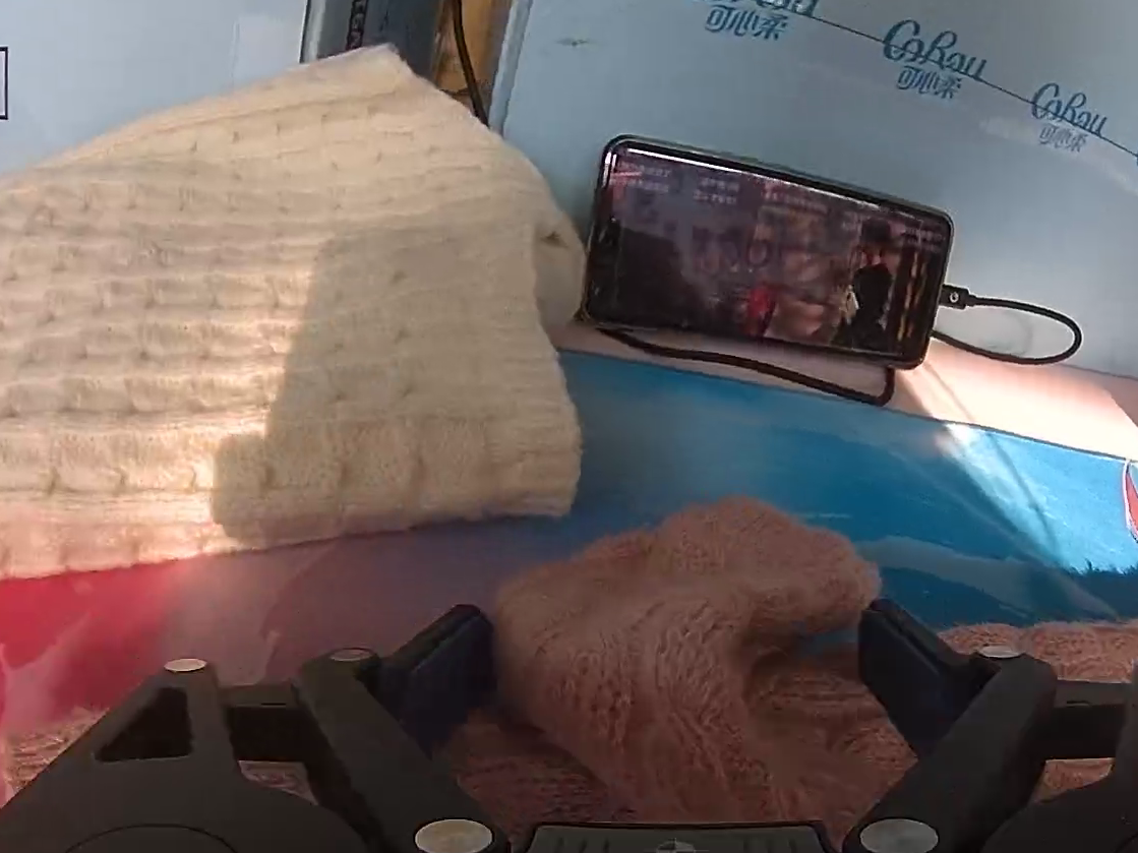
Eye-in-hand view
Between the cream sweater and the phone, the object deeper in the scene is the phone.
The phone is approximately 7.0 centimetres in width.
